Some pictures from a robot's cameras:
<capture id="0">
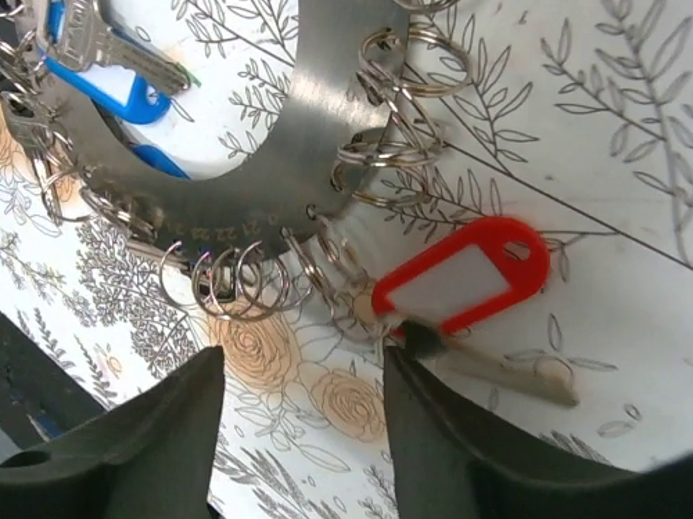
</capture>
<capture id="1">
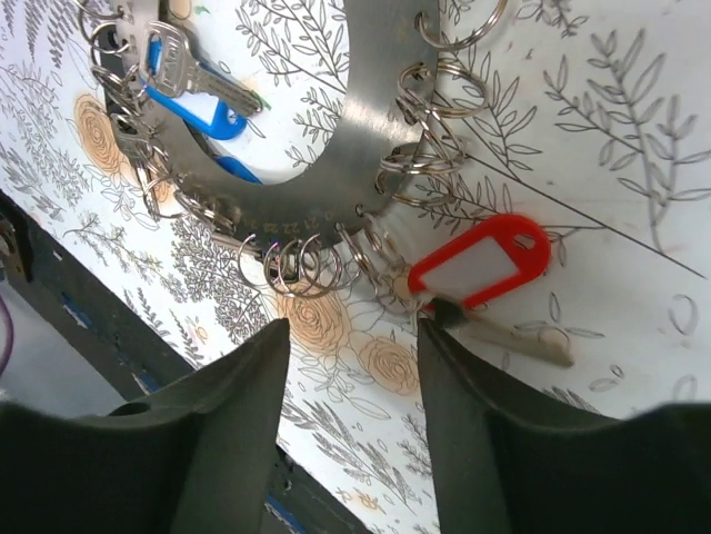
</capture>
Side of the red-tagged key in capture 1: right.
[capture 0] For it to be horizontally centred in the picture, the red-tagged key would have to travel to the left.
